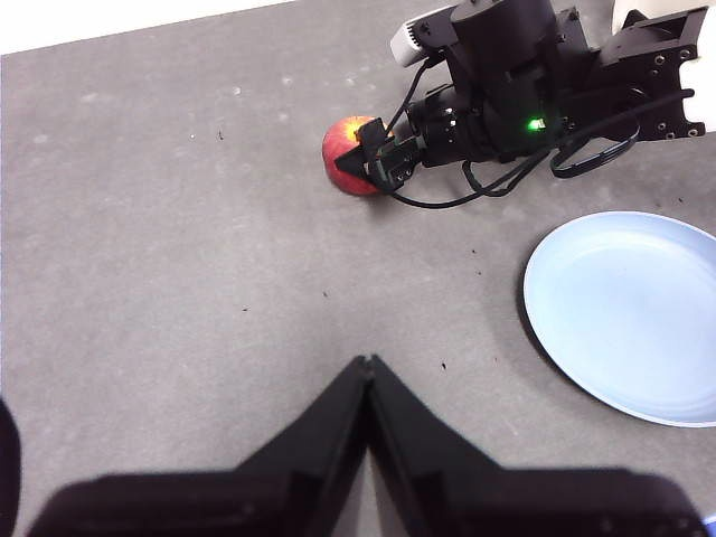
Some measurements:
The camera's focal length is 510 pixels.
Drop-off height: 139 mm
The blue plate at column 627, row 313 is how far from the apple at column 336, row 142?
~0.297 metres
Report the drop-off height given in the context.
139 mm
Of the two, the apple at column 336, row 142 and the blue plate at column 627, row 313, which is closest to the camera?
the blue plate
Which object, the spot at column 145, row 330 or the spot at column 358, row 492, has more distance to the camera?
the spot at column 145, row 330
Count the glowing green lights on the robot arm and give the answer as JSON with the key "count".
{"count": 1}
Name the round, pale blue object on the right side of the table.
a plate
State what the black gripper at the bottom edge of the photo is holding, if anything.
The gripper at the bottom edge isn't holding anything.
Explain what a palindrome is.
A palindrome is a word or phrase that reads the same forwards and backwards.
